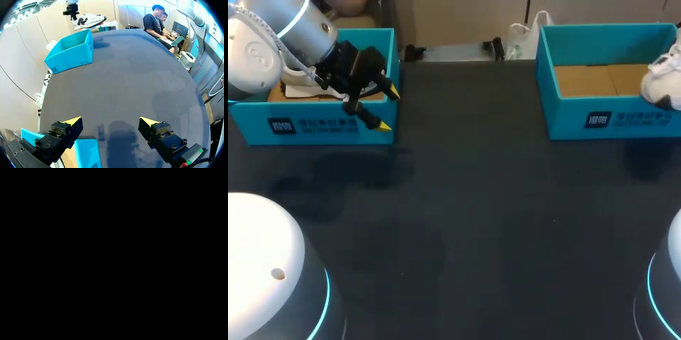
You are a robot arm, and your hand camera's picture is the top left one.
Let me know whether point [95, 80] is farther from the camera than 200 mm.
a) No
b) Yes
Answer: b)
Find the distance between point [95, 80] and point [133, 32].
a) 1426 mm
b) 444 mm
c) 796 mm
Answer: c)
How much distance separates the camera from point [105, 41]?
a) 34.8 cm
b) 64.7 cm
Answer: b)
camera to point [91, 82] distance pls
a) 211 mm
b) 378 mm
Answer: b)
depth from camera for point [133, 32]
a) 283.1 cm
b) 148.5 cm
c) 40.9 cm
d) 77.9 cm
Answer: d)
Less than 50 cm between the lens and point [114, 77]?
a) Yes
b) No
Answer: a)
